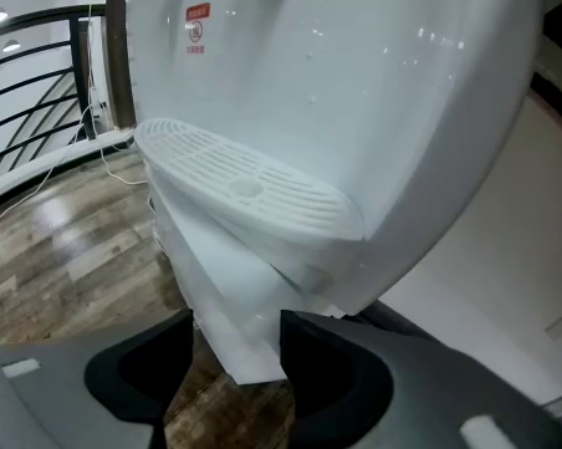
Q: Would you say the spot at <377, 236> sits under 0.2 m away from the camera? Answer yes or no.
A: yes
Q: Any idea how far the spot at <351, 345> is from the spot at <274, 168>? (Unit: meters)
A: 0.105
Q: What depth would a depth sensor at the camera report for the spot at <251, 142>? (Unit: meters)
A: 0.134
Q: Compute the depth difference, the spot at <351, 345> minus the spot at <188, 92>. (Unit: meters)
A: -0.080
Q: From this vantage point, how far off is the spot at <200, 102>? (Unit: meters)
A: 0.140
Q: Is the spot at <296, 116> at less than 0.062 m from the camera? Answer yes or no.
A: no
